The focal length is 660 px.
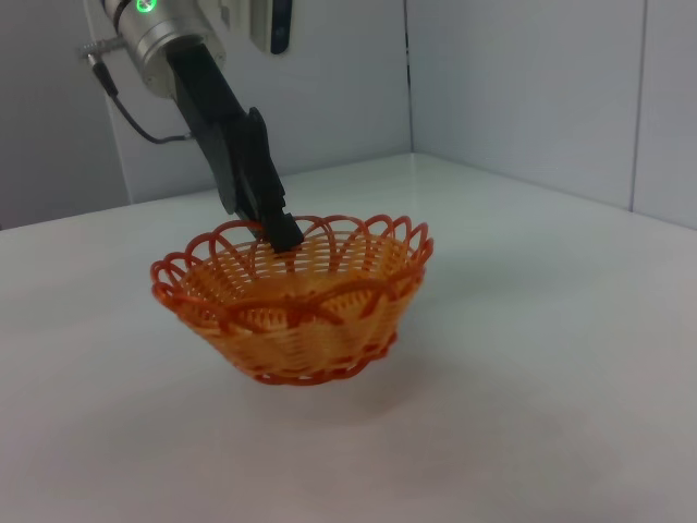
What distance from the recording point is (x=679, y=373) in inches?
14.16

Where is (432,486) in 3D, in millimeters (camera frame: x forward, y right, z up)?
(292, 34, -98)

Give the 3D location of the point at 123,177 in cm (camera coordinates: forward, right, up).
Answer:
(83.3, -29.1, 10.8)

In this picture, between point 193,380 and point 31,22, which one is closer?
point 193,380

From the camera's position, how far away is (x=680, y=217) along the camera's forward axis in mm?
575

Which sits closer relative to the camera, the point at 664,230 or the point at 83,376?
the point at 83,376

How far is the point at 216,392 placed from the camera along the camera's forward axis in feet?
1.25

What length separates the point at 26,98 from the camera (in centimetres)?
91.4

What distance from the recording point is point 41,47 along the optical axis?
89.4cm

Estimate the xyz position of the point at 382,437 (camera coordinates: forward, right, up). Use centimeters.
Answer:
(32.8, 1.3, -8.7)

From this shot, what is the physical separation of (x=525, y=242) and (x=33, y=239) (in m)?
0.51

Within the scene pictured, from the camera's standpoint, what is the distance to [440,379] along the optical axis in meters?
0.37

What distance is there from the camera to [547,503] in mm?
275

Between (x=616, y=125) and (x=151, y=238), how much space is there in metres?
0.46

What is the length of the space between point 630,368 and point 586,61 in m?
0.37

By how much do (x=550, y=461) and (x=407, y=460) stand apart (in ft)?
0.21

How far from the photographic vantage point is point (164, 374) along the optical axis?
40.7 centimetres

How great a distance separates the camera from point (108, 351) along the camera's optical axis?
44.3cm

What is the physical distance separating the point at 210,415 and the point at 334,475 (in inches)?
3.52

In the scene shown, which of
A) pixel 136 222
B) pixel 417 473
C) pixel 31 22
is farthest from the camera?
pixel 31 22

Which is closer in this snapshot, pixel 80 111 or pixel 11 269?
pixel 11 269

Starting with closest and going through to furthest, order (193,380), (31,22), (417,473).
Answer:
(417,473), (193,380), (31,22)

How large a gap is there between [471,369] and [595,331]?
0.291ft
